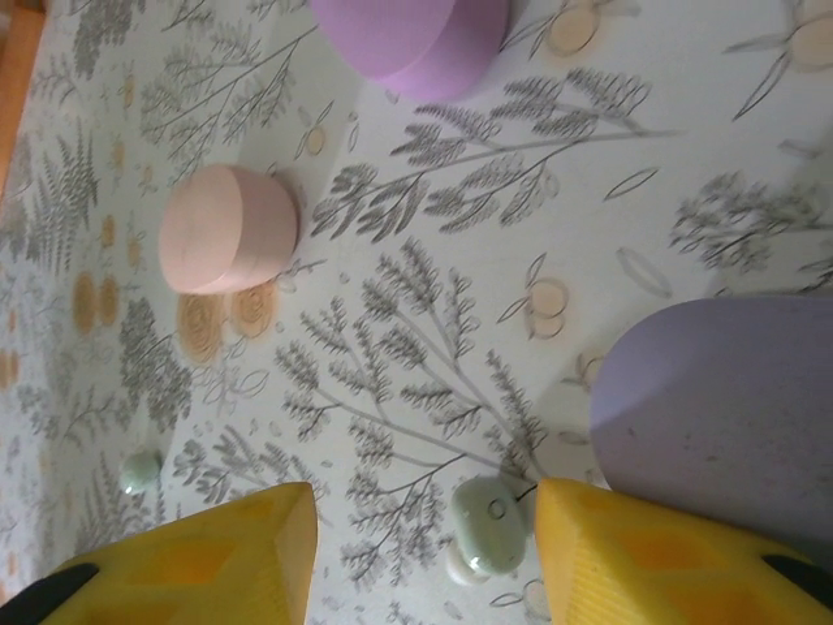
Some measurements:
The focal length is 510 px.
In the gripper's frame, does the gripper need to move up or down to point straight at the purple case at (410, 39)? Up.
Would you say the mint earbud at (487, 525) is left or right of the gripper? Right.
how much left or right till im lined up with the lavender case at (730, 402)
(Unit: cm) 4.1 cm to the right.
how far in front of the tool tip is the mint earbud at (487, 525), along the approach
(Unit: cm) 1.2 cm.
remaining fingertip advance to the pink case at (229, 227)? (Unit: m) 0.084 m.
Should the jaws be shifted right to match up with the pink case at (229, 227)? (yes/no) No.
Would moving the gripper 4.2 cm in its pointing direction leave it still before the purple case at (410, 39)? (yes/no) Yes.
